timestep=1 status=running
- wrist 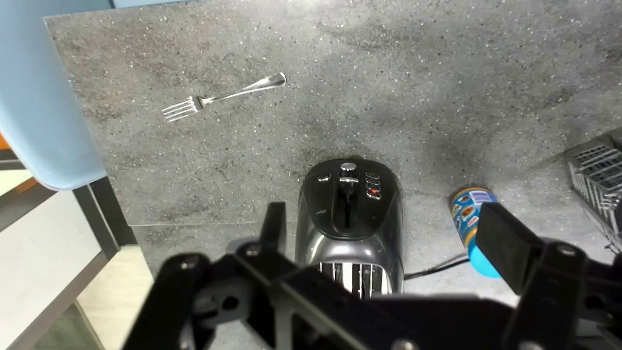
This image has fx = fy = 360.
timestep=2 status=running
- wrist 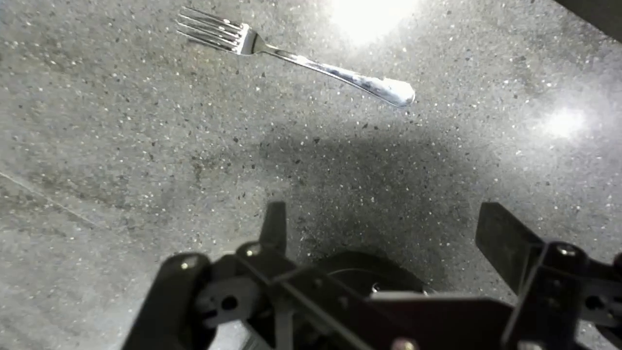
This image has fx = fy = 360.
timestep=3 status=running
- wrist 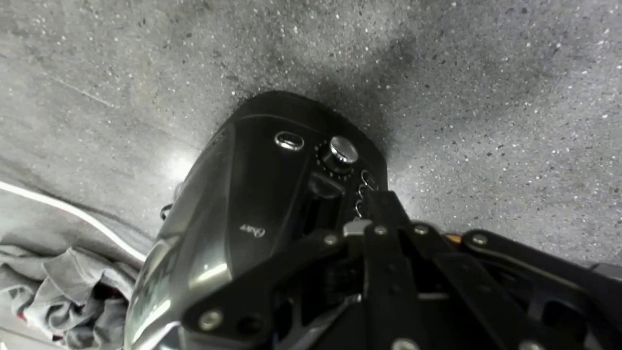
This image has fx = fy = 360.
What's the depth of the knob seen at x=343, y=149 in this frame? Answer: 27.5 centimeters
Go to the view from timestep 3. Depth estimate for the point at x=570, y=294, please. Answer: 9.7 centimeters
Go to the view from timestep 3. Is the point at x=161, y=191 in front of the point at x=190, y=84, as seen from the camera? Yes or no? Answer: no
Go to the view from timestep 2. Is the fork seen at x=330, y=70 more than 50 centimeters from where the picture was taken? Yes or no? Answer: no
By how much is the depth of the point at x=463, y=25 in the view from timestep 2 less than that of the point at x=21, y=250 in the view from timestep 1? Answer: 143.5 centimeters
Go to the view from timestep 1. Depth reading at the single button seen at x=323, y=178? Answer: 53.9 centimeters
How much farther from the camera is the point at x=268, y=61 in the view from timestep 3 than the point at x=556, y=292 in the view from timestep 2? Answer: 19.0 centimeters
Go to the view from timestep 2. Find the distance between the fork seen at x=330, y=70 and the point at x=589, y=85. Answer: 20.6 centimeters
